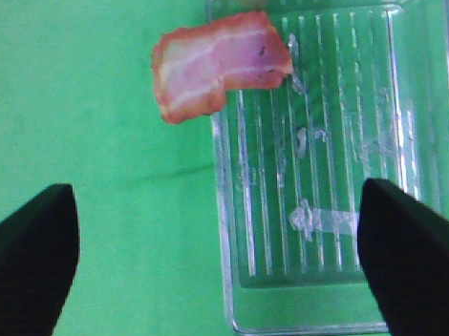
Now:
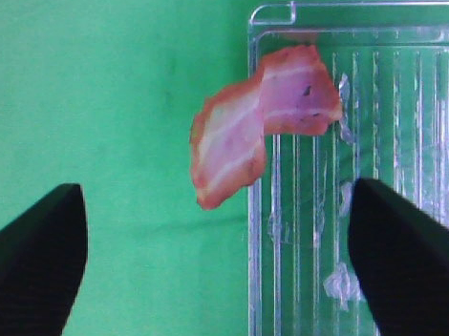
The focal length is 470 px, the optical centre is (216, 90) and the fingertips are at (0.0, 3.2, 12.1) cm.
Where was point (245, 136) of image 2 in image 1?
[202, 72]
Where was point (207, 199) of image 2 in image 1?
[170, 115]
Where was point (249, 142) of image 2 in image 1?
[206, 79]
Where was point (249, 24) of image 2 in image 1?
out of view
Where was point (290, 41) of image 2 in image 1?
[243, 8]
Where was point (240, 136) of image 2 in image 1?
[197, 72]
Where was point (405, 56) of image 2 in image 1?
[343, 17]
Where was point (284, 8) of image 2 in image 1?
out of view
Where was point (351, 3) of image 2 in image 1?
out of view
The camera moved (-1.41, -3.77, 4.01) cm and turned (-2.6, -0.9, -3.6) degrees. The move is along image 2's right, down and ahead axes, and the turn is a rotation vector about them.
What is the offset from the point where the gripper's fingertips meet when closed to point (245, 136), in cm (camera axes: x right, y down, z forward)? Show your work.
Match in image 1: (202, 72)
Lens distortion: small
With the camera's turn undone = (202, 72) rotated by (2.6, 0.9, 3.6) degrees = (211, 50)
Parallax in y = 50 - 136 = -86 px
Pixels from centre = 50 - 90 = -40 px
Depth = (focal length × move down - pixels from centre × move ahead) / parallax = (470 × (-3.77) - (-40) × 4.01) / (-86) = (-1771.9 - (-160.4)) / (-86) = -1611.5 / (-86) = 18.7 cm
Right of the camera = (x - centre x) × depth / focal length = (245 - 216) × 18.7 / 470 = 1.2 cm
Down from the camera = (y - centre y) × depth / focal length = (136 - 90) × 18.7 / 470 = 1.8 cm
Offset = (right, down, depth) - fingertips = (1.2, 1.8, 18.7) - (0.0, 3.2, 12.1) = (1.2, -1.4, 6.6) cm
Between the fingers? no
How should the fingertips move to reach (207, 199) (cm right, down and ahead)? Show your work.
Match in image 1: (170, 115)
Lens distortion: small
With the camera's turn undone = (170, 115) rotated by (2.6, 0.9, 3.6) degrees = (177, 91)
Parallax in y = 91 - 199 = -108 px
Pixels from centre = 91 - 90 = 1 px
Depth = (focal length × move down - pixels from centre × move ahead) / parallax = (470 × (-3.77) - 1 × 4.01) / (-108) = (-1771.9 - 4.01) / (-108) = -1775.91 / (-108) = 16.4 cm
Right of the camera = (x - centre x) × depth / focal length = (207 - 216) × 16.4 / 470 = -0.3 cm
Down from the camera = (y - centre y) × depth / focal length = (199 - 90) × 16.4 / 470 = 3.8 cm
Offset = (right, down, depth) - fingertips = (-0.3, 3.8, 16.4) - (0.0, 3.2, 12.1) = (-0.3, 0.6, 4.3) cm
Between the fingers? no
